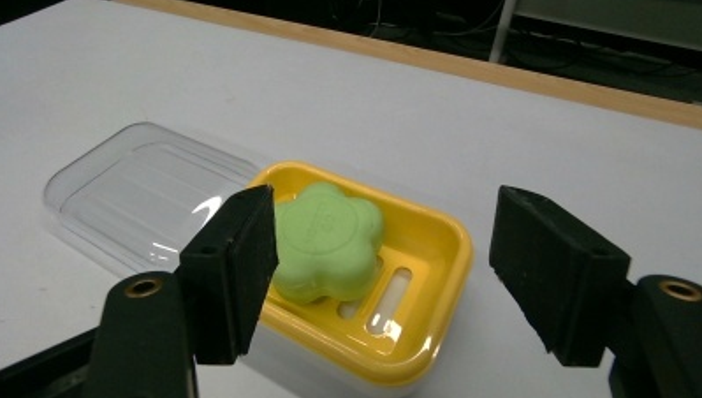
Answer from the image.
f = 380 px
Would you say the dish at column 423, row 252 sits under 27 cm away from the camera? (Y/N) Y
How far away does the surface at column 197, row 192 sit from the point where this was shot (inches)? 10.6 in
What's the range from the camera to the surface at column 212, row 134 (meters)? 0.312 m
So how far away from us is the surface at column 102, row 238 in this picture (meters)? 0.243 m
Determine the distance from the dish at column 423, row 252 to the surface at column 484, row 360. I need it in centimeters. 6.1 cm
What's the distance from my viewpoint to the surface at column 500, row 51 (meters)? 1.487 m
